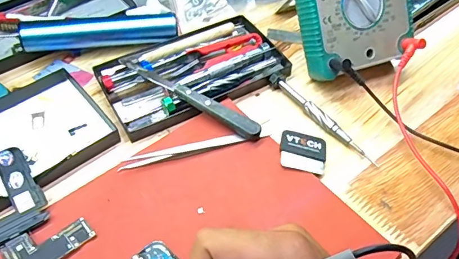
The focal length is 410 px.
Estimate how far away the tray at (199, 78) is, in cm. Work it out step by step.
Opposite edges: (111, 107), (272, 42)
Real size across the view: about 16.9 cm
Size in pixels = sqrt((272 - 111)^2 + (107 - 42)^2) = 174 px
Distance = focal length * real size / size in pixels = 410 * 16.9 / 174 = 39.8 cm
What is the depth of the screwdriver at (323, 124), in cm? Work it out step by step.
Opposite edges: (271, 75), (375, 165)
Real size across the view: about 12.4 cm
Size in pixels = sqrt((375 - 271)^2 + (165 - 75)^2) = 138 px
Distance = focal length * real size / size in pixels = 410 * 12.4 / 138 = 36.8 cm
